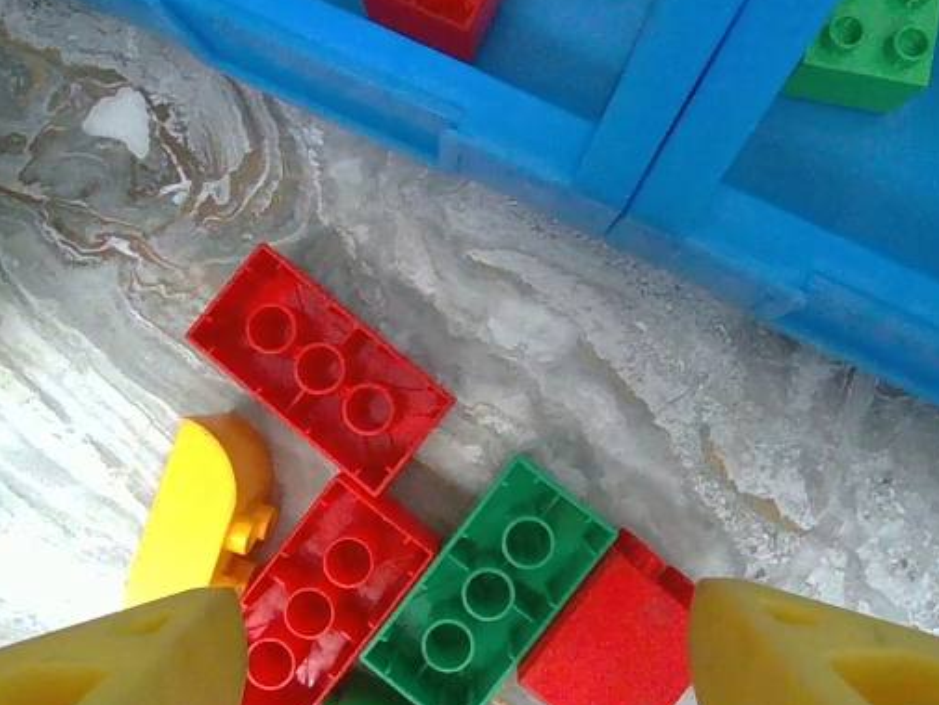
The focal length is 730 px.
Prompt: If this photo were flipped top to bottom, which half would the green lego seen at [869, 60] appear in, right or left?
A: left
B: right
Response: B

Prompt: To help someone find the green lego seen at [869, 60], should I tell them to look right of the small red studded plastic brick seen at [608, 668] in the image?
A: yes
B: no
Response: A

